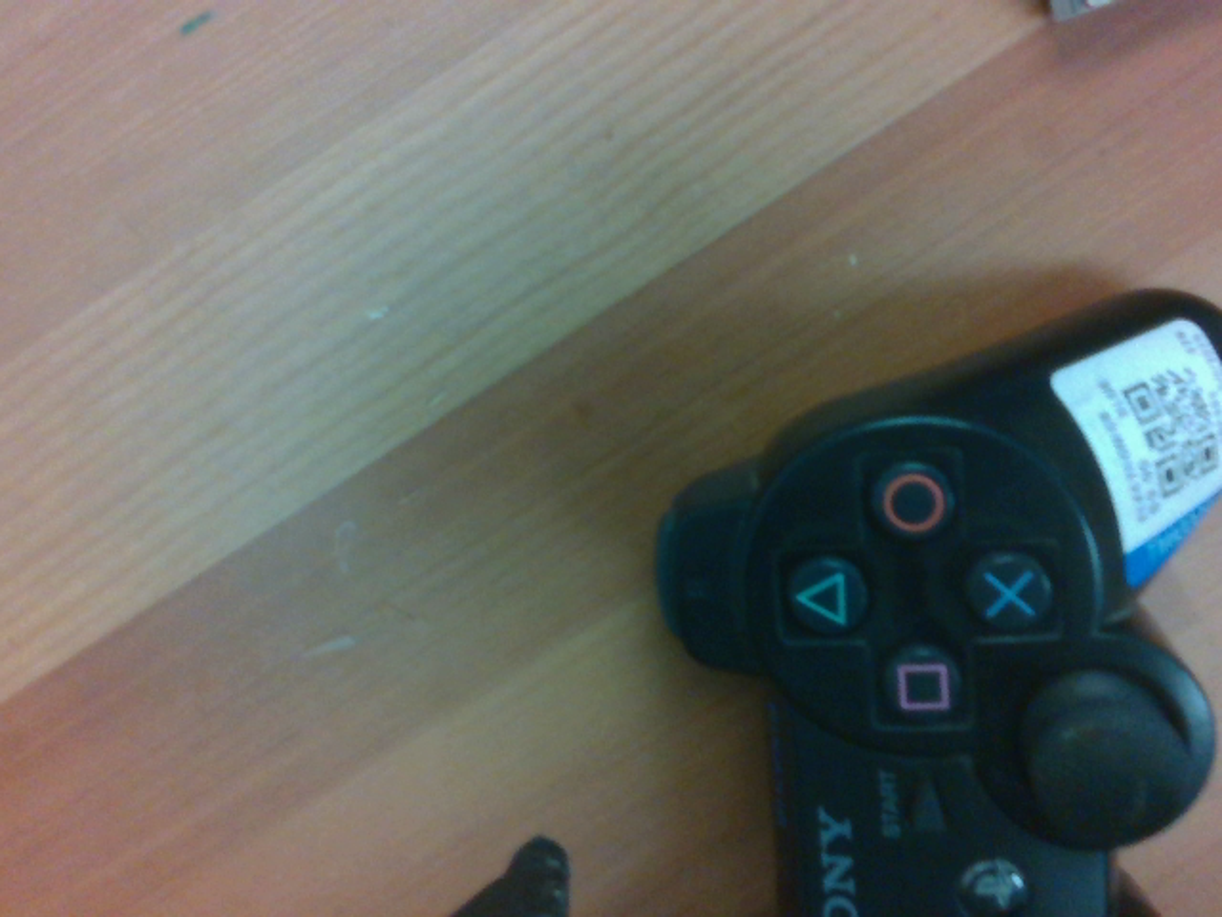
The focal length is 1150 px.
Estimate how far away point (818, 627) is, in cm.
13.7
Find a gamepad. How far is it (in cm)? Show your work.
Location: (957, 652)
Endpoints: (661, 603), (1131, 603)
Apparent size = 1131 − 661 = 470 px
Actual size ≈ 5.7 cm
Distance from the camera = focal length × actual size ÷ apparent size = 1150 × 5.7 ÷ 470 = 13.9 cm
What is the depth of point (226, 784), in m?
0.178
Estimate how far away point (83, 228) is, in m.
0.165
